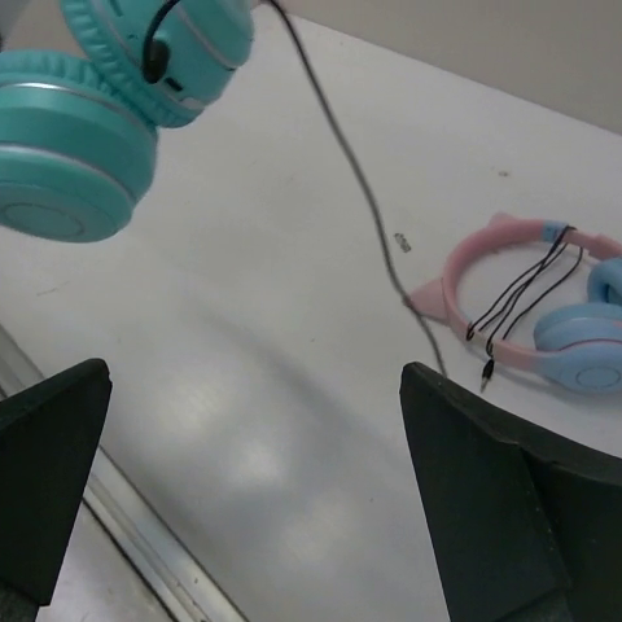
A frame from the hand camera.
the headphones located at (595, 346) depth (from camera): 0.409 m.
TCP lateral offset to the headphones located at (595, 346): Right 0.267 m.
